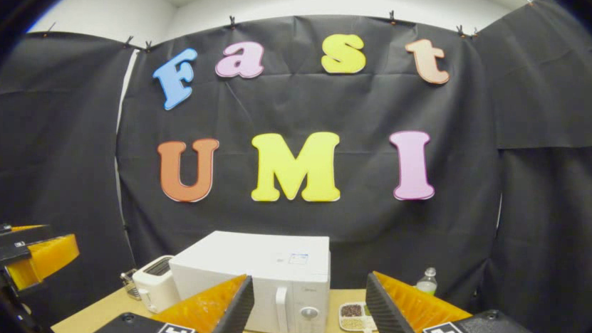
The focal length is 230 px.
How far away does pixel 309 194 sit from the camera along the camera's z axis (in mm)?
892

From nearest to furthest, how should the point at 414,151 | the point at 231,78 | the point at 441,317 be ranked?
the point at 441,317, the point at 414,151, the point at 231,78

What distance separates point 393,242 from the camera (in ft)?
2.662

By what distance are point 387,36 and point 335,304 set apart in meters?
1.282

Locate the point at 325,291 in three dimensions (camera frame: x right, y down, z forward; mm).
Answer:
(64, 310, 428)

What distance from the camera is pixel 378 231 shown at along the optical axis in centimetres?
82.2

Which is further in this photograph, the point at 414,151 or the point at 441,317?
the point at 414,151

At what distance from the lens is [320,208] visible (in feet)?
2.881

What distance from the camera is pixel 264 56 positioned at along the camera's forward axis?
923 millimetres

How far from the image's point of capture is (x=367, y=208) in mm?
837

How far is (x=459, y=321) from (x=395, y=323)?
3.2 cm

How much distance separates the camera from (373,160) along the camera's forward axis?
0.849 metres

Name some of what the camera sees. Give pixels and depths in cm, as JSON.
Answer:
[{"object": "small divided tray", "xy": [353, 316], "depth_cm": 52.4}]

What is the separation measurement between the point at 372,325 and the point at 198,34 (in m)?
1.490

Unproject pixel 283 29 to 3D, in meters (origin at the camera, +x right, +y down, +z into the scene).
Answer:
(-0.066, -0.749, 0.906)

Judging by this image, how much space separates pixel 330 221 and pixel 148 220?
0.866 metres

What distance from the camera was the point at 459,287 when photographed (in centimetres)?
73.3

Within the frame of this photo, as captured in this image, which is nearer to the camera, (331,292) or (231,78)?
(331,292)
